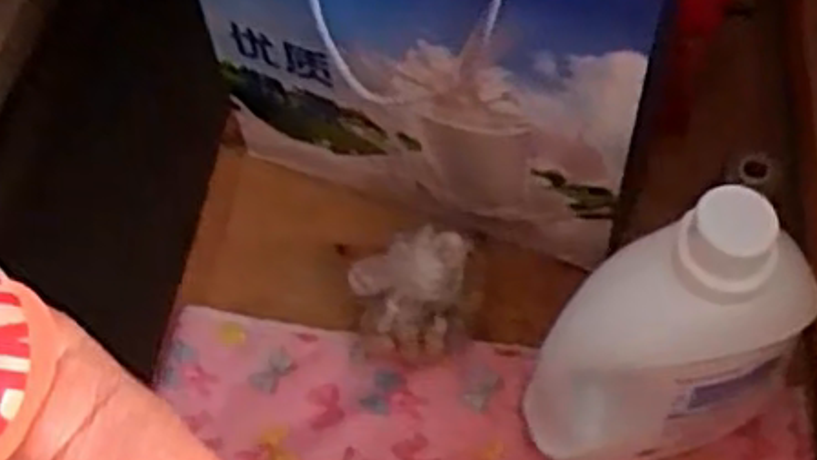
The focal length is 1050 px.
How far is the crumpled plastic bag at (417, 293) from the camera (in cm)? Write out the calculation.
Edge pixels: (426, 225), (426, 358)
Actual size ≈ 9.8 cm
Apparent size = 358 − 225 = 133 px
Distance from the camera = focal length × actual size / apparent size = 1050 × 9.8 / 133 = 77.4 cm
